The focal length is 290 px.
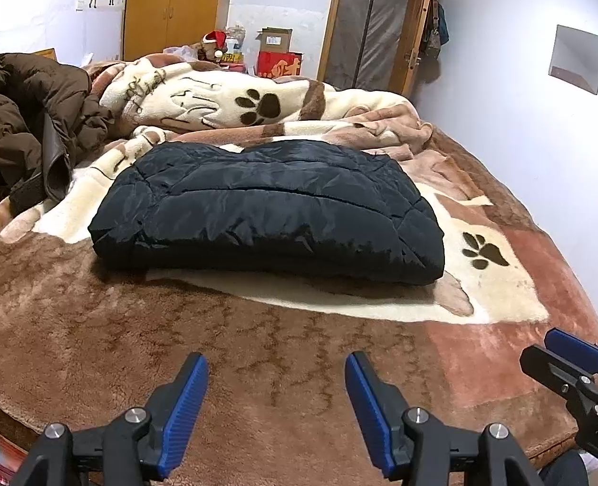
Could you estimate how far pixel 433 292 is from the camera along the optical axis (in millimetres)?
427

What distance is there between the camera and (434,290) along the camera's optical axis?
43.2 cm

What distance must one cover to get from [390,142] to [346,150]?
0.420m

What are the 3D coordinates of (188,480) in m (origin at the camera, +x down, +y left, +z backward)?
(0.186, 0.086, -0.163)

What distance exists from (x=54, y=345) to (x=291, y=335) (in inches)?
10.80

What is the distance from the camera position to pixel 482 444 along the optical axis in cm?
6.0

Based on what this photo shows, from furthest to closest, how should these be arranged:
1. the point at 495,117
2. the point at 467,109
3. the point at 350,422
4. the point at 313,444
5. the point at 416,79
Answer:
1. the point at 416,79
2. the point at 467,109
3. the point at 495,117
4. the point at 350,422
5. the point at 313,444

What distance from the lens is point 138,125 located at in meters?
0.678

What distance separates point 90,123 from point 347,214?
0.640 metres

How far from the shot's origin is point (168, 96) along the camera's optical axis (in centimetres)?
68.4

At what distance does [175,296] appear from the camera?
328 millimetres

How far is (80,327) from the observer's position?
9.71 inches

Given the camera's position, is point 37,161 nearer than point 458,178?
Yes

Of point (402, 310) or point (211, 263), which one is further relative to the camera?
point (402, 310)

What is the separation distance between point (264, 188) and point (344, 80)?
3.095 metres

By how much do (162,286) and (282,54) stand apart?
8.844ft

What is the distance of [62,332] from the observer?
0.233m

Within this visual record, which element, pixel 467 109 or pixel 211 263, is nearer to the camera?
pixel 211 263

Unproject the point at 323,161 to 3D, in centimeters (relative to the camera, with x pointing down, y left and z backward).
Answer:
(-12.2, -3.7, -42.5)

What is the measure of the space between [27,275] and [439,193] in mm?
904

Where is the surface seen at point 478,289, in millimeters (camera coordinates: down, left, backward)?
(73, -329, -458)

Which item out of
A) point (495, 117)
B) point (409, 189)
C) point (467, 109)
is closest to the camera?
point (409, 189)

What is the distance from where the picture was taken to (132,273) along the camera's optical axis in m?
0.343
